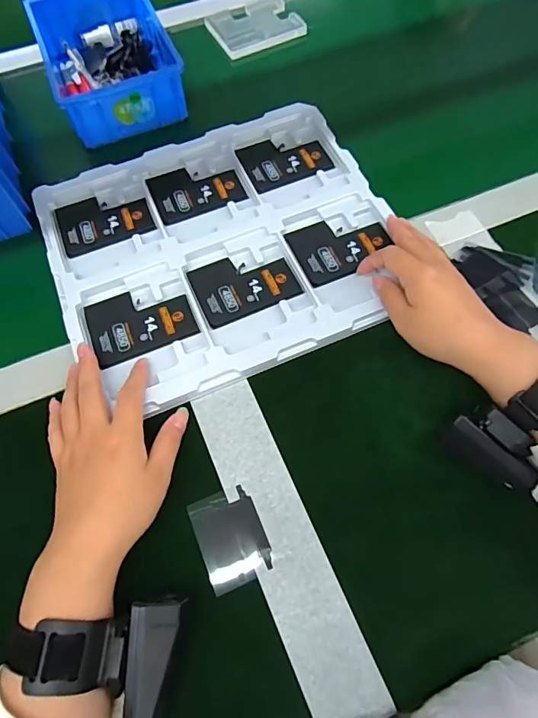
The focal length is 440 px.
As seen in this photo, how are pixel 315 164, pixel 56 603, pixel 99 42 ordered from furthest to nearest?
pixel 99 42, pixel 315 164, pixel 56 603

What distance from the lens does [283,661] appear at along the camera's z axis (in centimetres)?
29.8

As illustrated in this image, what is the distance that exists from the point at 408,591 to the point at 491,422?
5.29 inches

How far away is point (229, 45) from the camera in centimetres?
57.4

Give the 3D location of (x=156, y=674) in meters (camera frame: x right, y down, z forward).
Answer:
(-0.068, 0.191, 0.267)

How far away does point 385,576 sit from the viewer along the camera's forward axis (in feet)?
1.06

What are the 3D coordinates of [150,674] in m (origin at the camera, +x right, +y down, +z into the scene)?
(-0.071, 0.191, 0.266)

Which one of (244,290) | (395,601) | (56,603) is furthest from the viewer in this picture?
(244,290)

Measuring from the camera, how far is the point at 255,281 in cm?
41.3

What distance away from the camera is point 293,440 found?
35.8 centimetres

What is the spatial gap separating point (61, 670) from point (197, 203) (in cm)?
40.1

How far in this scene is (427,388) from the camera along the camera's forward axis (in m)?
0.36

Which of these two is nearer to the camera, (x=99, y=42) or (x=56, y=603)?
(x=56, y=603)

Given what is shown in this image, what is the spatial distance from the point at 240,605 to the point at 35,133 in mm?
656

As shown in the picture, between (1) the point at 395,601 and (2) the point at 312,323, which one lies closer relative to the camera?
(1) the point at 395,601

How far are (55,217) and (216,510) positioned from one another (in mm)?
341

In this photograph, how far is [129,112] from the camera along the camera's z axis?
486mm

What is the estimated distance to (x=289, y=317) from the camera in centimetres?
39.2

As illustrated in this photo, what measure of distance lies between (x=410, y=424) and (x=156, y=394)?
0.679 feet

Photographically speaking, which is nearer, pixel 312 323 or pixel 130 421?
pixel 130 421

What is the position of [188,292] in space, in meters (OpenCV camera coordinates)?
(-0.075, -0.062, 0.410)

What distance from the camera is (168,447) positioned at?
1.101ft

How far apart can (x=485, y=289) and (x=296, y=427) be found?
0.713 ft
